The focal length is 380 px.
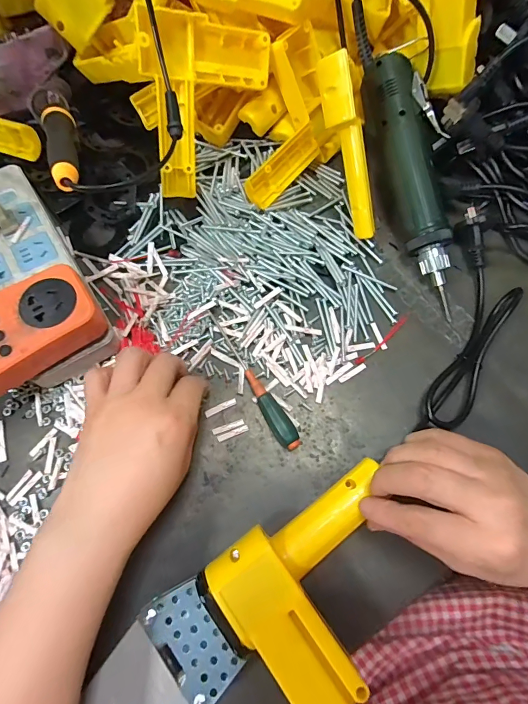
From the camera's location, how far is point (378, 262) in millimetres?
379

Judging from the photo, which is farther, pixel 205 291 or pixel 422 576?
pixel 205 291

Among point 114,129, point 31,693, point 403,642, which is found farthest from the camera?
point 114,129

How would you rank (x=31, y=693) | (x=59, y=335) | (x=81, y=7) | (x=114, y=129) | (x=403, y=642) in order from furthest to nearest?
(x=114, y=129)
(x=81, y=7)
(x=403, y=642)
(x=59, y=335)
(x=31, y=693)

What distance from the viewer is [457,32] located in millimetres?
338

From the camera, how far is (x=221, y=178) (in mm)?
403

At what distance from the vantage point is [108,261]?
1.243 feet

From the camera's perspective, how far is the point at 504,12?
1.124ft

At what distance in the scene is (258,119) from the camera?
15.31 inches

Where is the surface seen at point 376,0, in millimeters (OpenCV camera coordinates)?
(107, -336, 366)

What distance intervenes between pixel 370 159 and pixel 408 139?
4.5 centimetres

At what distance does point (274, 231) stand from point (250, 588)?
0.986ft

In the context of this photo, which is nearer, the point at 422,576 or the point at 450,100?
the point at 422,576

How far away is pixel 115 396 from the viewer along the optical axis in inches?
10.58

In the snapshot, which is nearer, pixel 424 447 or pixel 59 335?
pixel 424 447

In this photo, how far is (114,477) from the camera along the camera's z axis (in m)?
0.240

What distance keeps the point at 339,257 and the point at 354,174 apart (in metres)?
0.074

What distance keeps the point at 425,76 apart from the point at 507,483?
36.0 centimetres

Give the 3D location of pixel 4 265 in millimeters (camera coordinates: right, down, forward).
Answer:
(-234, -78, 345)

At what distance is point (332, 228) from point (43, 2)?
1.105 feet

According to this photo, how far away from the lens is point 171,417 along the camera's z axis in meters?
0.252

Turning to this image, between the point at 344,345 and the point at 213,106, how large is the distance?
295 millimetres

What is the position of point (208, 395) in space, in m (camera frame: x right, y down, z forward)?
(-0.049, 0.038, 0.338)
